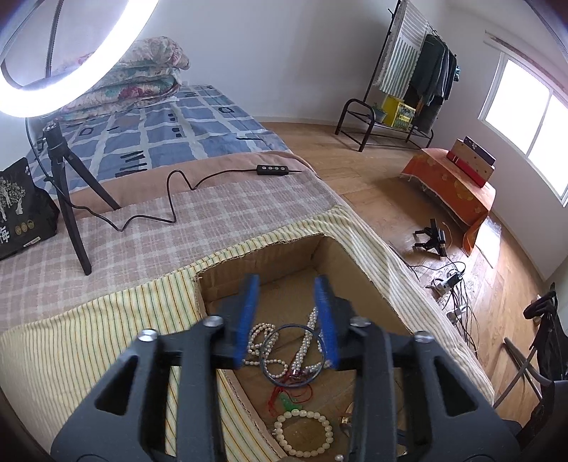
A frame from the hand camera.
- Give the depth of the spot at pixel (x=203, y=254) relative to the camera. Answer in a sentence.
- It's about 11.0 inches away.
- Distance, the spot at pixel (x=117, y=130) to the spot at pixel (x=412, y=63)? Tell me briefly.
- Looks like 85.9 inches.
- What is the depth value of the spot at pixel (x=412, y=63)? Tell me briefly.
- Roughly 51.3 inches from the viewpoint.
- Tell which is farther away: the spot at pixel (x=335, y=363) or the spot at pixel (x=117, y=130). Answer in a sentence.
- It would be the spot at pixel (x=117, y=130).
- Need to know the nearer one: the spot at pixel (x=267, y=94) or the spot at pixel (x=241, y=282). Tell me briefly.
- Looks like the spot at pixel (x=241, y=282).
- The spot at pixel (x=203, y=254) from the spot at pixel (x=267, y=94), distance? Tell me briefly.
- Straight line: 61.9 inches.
- Where along the depth axis is the spot at pixel (x=319, y=123), counting from the camera? Tell me briefly.
- Roughly 74.9 inches from the viewpoint.
- Next, the distance between the spot at pixel (x=319, y=123) and the spot at pixel (x=241, y=282). Tell me briefly.
- ~78.4 inches
